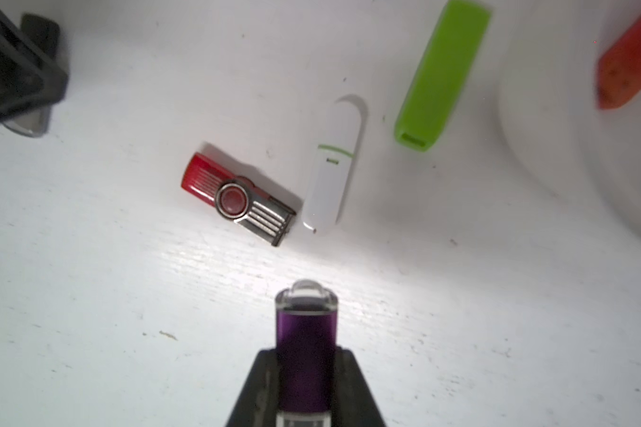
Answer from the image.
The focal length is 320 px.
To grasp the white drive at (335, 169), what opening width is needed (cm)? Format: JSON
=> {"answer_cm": 1.7}
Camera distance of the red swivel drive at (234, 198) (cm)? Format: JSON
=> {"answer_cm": 14.0}
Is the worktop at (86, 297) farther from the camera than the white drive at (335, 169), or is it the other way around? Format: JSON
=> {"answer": "worktop"}
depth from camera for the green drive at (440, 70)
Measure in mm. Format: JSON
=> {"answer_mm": 132}
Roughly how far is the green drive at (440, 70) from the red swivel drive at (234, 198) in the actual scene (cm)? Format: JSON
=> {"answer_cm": 10.0}
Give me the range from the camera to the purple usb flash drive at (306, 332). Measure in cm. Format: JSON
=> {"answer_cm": 8.5}
